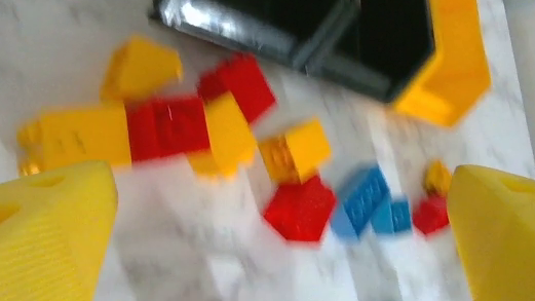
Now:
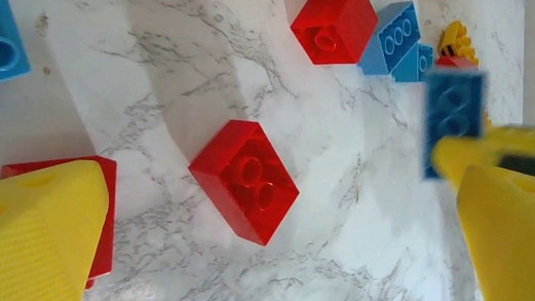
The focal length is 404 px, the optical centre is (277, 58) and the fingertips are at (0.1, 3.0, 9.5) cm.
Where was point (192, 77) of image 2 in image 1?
[172, 287]
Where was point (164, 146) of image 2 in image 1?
out of view
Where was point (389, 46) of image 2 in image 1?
[358, 211]
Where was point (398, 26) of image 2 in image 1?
[366, 188]
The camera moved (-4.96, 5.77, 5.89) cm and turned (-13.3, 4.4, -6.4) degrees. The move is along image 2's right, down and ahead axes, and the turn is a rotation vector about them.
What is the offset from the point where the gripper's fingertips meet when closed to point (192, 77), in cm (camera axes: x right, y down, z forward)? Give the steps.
Match in image 1: (172, 287)
Lens distortion: small
Without the rotation = (172, 287) rotated by (13.3, -4.4, 6.4) degrees = (131, 166)
Parallax in y = 166 - 77 = 89 px
Pixels from centre = 166 - 58 = 108 px
Depth = (focal length · move down - pixels from centre · move ahead) / parallax = (404 · 5.77 - 108 · 5.89) / 89 = (2331.08 - 636.12) / 89 = 1694.96 / 89 = 19.0 cm
Right of the camera = (x - centre x) · depth / focal length = (192 - 277) · 19.0 / 404 = -4.0 cm
Down from the camera = (y - centre y) · depth / focal length = (77 - 58) · 19.0 / 404 = 0.9 cm
Offset = (right, down, depth) - fingertips = (-4.0, 0.9, 19.0) - (0.1, 3.0, 9.5) = (-4.1, -2.1, 9.5) cm
If I closed now, would that point be between the fingertips? no
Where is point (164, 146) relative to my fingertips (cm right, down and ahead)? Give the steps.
Match in image 1: out of view, so can't triangulate
Estimated depth ≈ 17.1 cm
Right of the camera = (x - centre x) · depth / focal length = (164 - 277) · 17.1 / 404 = -4.8 cm
Down from the camera = (y - centre y) · depth / focal length = (146 - 58) · 17.1 / 404 = 3.7 cm
Offset = (right, down, depth) - fingertips = (-4.8, 3.7, 17.1) - (0.1, 3.0, 9.5) = (-4.9, 0.7, 7.6) cm
If I closed now, would that point be between the fingertips? no
